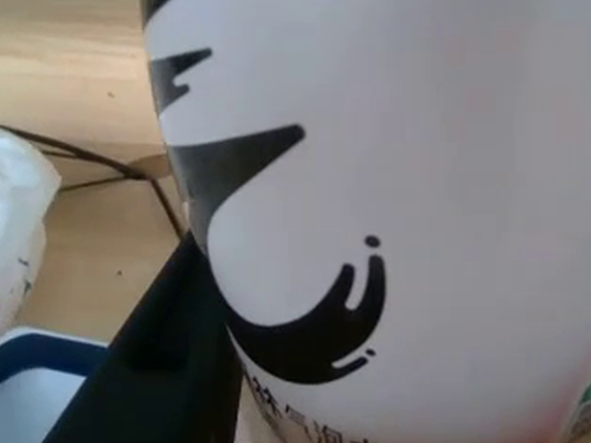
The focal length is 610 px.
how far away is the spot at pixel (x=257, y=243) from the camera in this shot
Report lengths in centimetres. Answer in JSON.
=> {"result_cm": 7.1}
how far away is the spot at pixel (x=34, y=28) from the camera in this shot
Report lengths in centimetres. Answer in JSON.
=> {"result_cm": 50.6}
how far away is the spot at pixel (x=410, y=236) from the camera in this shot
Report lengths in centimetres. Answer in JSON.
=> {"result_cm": 6.1}
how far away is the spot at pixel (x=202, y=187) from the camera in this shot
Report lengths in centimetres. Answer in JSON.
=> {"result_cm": 7.2}
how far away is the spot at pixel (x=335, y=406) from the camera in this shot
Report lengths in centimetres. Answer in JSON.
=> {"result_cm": 7.6}
